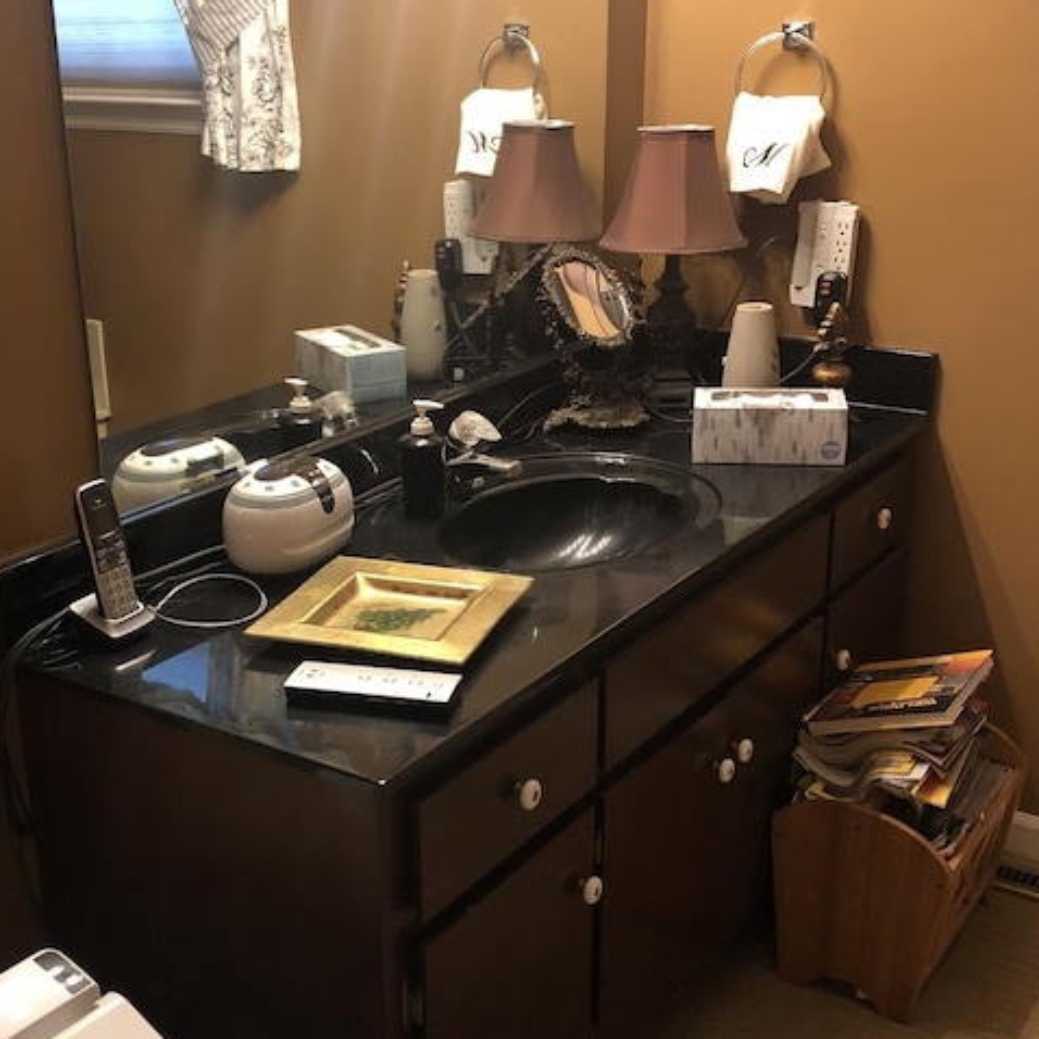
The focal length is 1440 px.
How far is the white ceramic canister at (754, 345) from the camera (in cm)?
232.1
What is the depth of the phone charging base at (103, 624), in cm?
158.9
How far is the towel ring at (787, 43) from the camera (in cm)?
228.1
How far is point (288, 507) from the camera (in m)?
1.724
